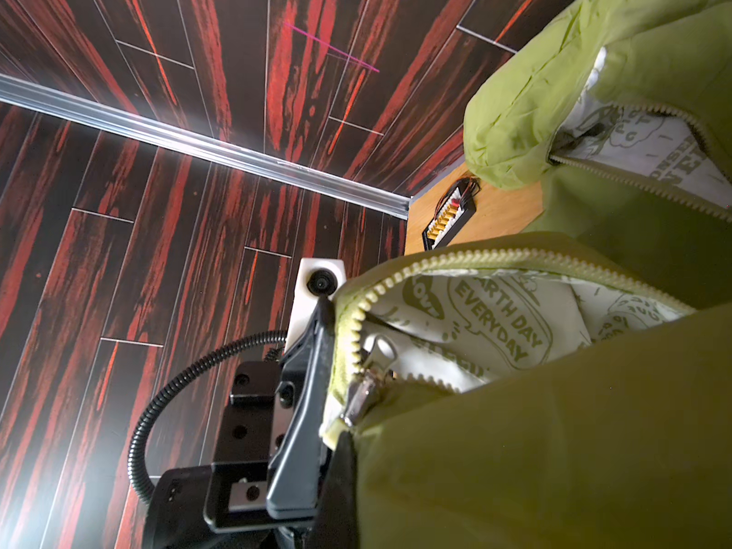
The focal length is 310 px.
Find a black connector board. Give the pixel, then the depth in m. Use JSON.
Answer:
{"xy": [449, 223], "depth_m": 0.565}

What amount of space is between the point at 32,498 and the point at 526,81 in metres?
0.979

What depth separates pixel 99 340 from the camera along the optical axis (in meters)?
0.584

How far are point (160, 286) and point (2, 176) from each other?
345mm

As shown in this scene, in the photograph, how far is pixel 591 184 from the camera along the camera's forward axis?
0.277m

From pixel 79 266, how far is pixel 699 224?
0.890 metres

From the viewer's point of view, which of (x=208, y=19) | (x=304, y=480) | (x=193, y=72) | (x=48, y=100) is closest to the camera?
(x=304, y=480)

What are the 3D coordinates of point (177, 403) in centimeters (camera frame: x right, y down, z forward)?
(-38.6, 24.7, 61.4)

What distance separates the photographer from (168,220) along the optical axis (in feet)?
2.167

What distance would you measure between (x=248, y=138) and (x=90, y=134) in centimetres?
33.5

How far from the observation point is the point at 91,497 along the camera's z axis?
546mm

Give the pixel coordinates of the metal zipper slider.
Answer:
[358, 396]

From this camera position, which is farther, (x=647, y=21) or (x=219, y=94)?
(x=219, y=94)

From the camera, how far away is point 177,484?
181mm

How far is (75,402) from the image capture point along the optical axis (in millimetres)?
558

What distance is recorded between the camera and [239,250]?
704mm

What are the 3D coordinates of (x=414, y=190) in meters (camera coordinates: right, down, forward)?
(0.124, -0.203, 0.794)

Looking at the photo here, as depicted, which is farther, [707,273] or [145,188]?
[145,188]

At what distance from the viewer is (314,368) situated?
0.106m
